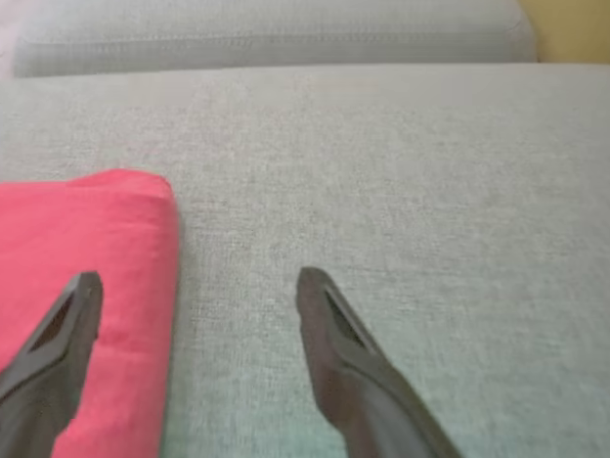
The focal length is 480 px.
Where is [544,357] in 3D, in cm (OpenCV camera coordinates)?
(7.5, 4.1, 17.2)

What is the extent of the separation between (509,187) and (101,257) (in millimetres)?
179

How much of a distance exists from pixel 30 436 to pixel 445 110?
27.2 centimetres

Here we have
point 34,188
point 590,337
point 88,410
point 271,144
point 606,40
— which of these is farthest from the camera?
point 606,40

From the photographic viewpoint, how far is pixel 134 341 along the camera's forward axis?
0.130 m

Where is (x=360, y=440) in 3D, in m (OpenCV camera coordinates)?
(0.009, 0.033, 0.078)

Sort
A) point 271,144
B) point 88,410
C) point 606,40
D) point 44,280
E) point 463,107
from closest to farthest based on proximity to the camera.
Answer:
point 88,410 → point 44,280 → point 271,144 → point 463,107 → point 606,40

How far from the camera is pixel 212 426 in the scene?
14.0cm

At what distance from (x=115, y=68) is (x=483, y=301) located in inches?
16.41

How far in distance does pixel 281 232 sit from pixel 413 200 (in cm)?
6.1

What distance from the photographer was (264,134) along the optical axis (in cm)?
25.5

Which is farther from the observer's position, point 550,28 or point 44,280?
point 550,28

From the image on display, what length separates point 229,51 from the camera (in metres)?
0.467

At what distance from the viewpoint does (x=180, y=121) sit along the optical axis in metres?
0.262

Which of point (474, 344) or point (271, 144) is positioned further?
point (271, 144)

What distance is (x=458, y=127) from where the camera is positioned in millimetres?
275

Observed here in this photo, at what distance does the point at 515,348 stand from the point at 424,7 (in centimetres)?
40.8

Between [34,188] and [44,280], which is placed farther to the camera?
[34,188]

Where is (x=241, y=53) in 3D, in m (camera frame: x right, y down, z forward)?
(-0.061, -0.169, 0.469)

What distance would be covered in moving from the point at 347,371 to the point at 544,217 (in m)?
0.167

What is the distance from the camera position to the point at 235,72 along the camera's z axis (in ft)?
1.081

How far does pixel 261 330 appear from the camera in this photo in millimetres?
165

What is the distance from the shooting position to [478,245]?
0.205m
